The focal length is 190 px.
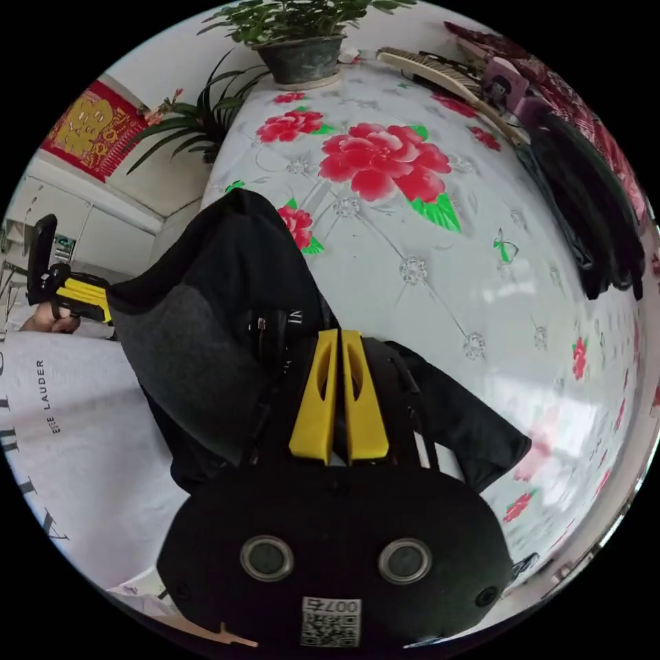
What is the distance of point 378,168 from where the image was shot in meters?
0.21

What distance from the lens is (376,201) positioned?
0.21 m

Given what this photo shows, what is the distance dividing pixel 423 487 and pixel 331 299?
200 millimetres

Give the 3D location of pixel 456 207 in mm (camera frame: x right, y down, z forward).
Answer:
(176, -182, 201)

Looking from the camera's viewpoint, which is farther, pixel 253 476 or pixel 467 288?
pixel 467 288

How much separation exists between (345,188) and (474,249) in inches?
7.61

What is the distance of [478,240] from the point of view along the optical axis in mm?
199

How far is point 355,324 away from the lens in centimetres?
21.5

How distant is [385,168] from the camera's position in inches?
8.41

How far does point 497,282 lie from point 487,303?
0.126 ft

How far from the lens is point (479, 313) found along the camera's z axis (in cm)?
20.0

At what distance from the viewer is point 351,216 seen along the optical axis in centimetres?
21.9

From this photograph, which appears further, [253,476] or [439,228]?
[439,228]

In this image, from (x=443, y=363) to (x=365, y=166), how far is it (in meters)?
0.29

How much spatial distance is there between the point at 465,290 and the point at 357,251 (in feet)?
0.47

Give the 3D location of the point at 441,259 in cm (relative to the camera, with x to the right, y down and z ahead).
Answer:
(13.7, -9.6, 20.5)

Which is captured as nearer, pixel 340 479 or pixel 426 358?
pixel 340 479

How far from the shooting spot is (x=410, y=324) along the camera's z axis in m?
0.21

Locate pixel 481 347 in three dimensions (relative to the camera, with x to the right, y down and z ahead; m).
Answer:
(0.188, 0.013, 0.199)

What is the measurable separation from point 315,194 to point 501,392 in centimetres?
36.9

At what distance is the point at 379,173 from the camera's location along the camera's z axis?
214mm
